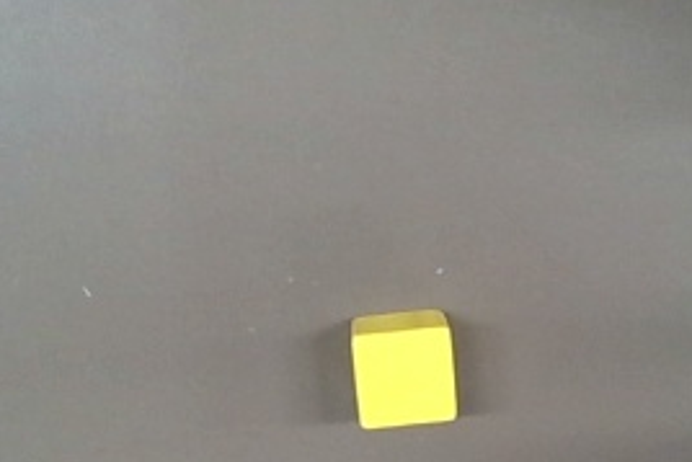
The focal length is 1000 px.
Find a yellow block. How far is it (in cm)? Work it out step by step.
Pixel: (404, 372)
Opposite edges: (352, 374), (454, 364)
Apparent span = sqrt((454 - 352)^2 + (374 - 364)^2) = 102 px
True span: about 5.2 cm
Distance = focal length * true span / apparent span = 1000 * 5.2 / 102 = 51.0 cm
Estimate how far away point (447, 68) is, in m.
0.523
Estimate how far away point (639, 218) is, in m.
0.536
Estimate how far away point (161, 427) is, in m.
0.561
